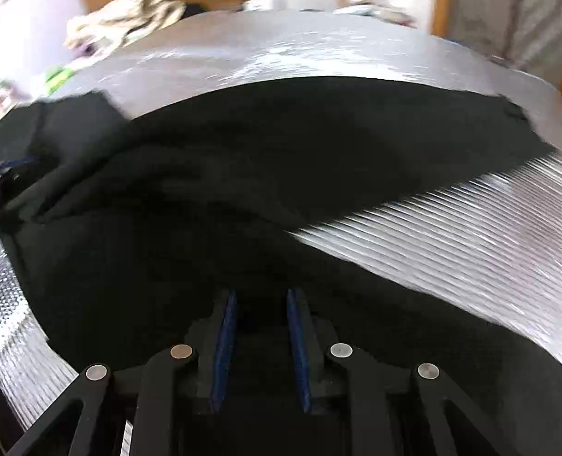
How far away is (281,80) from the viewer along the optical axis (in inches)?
8.57

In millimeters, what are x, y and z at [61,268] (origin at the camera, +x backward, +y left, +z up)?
(-145, 144, -28)

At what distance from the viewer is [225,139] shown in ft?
0.62

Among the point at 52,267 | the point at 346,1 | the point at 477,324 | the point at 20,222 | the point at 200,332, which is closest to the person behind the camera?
the point at 200,332

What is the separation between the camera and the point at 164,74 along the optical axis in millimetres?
310

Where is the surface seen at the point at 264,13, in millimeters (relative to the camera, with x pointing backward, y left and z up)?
(-479, 27, 455)

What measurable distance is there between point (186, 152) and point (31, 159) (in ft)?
0.73

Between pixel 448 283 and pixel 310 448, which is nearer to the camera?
pixel 310 448

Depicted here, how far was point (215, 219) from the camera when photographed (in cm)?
16.4

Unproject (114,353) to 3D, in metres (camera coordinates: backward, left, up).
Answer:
(-0.119, 0.085, -0.066)

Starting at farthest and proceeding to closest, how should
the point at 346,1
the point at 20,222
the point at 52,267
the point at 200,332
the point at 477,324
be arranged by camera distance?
the point at 346,1 → the point at 20,222 → the point at 52,267 → the point at 477,324 → the point at 200,332

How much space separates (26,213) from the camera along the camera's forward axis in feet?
0.57

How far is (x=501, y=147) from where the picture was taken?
19.5 centimetres

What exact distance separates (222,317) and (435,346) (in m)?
0.10

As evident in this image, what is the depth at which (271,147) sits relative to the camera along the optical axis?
188 millimetres

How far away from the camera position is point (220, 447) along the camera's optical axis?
91mm

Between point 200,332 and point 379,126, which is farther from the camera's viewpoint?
point 379,126

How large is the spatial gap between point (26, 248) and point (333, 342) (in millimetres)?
228

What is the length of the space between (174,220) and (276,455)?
139 mm

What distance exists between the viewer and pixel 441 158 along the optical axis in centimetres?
18.8

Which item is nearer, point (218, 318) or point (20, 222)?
point (218, 318)

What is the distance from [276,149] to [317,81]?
0.304ft

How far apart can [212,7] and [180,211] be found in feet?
4.44
